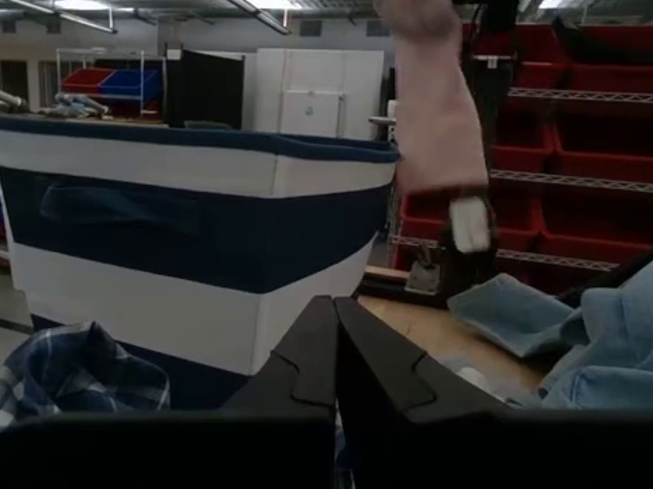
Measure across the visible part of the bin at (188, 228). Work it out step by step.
Real size ≈ 29.4 cm
Edge pixels: (10, 255), (360, 280)
Size in the image = √((360 - 10)² + (280 - 255)²) = 351 px
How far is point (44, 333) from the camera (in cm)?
18.9
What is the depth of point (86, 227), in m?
0.309
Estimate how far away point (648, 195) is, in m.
1.704
